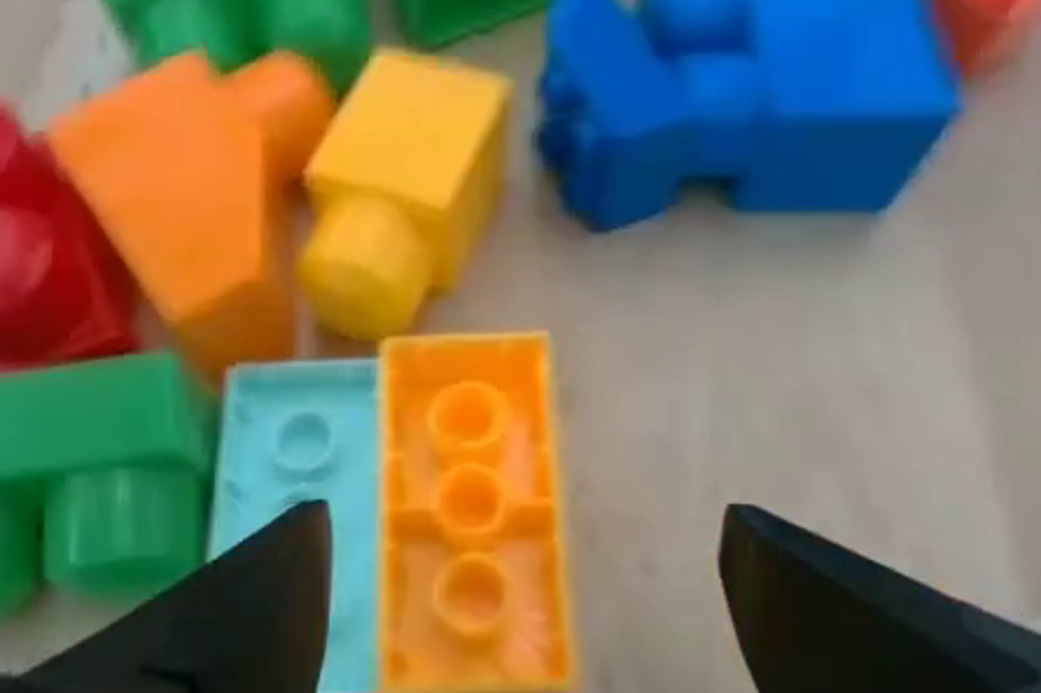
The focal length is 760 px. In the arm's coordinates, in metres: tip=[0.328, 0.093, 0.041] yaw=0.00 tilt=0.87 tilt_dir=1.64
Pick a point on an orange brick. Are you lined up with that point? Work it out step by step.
Orange brick: pixel (470, 507)
Going straight down, the gripper lands at: (536, 577)
Gap right in the picture ≈ -0.011 m
Gap up in the picture ≈ 0.013 m
Picture right, in the arm's axes = (cos(yaw), sin(yaw)) = (cos(0.00), sin(0.00)) = (1.000, 0.000)
Picture up, in the arm's axes = (-sin(yaw), cos(yaw)) = (0.000, 1.000)
Move = gap right × picture right + gap up × picture up = -0.011 × (1.000, 0.000) + 0.013 × (0.000, 1.000) = (-0.011, 0.013) m
Target = tip + move = (0.328, 0.093) + (-0.011, 0.013) = (0.317, 0.106) m
Distance to move = √((-0.011)² + 0.013²) = 0.017 m
Lined up (within 0.02 m)? 0.017 < 0.02, so yes
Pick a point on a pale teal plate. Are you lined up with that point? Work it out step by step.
Pale teal plate: pixel (302, 442)
Going straight down, the gripper lands at: (536, 577)
Gap right in the picture ≈ -0.044 m
Gap up in the picture ≈ 0.028 m
Picture right, in the arm's axes = (cos(yaw), sin(yaw)) = (cos(0.00), sin(0.00)) = (1.000, 0.000)
Picture up, in the arm's axes = (-sin(yaw), cos(yaw)) = (0.000, 1.000)
Move = gap right × picture right + gap up × picture up = -0.044 × (1.000, 0.000) + 0.028 × (0.000, 1.000) = (-0.044, 0.028) m
Target = tip + move = (0.328, 0.093) + (-0.044, 0.028) = (0.284, 0.121) m
Distance to move = √((-0.044)² + 0.028²) = 0.052 m
Lined up (within 0.02 m)? 0.052 ≥ 0.02, so no
